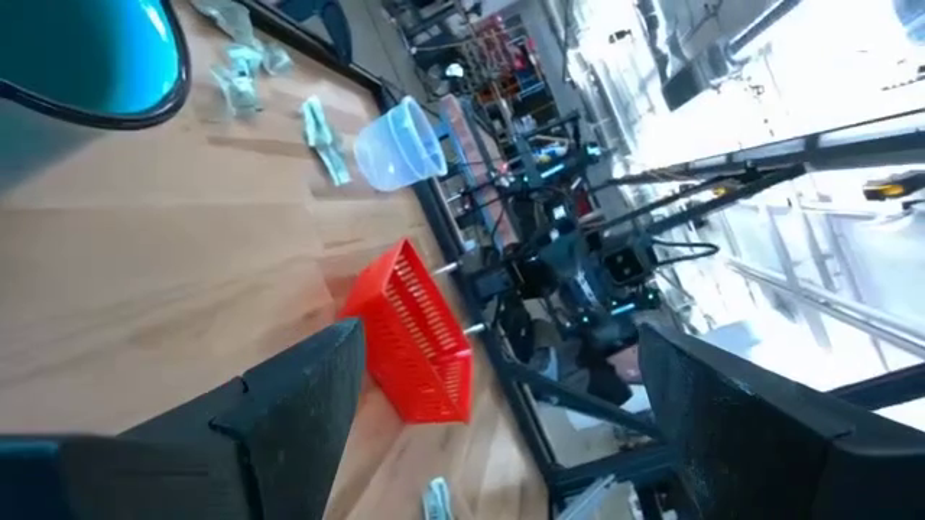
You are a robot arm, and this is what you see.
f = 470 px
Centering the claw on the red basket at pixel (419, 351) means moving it 4.9 cm to the left and 14.1 cm down.
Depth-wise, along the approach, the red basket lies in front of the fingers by 23.7 cm.
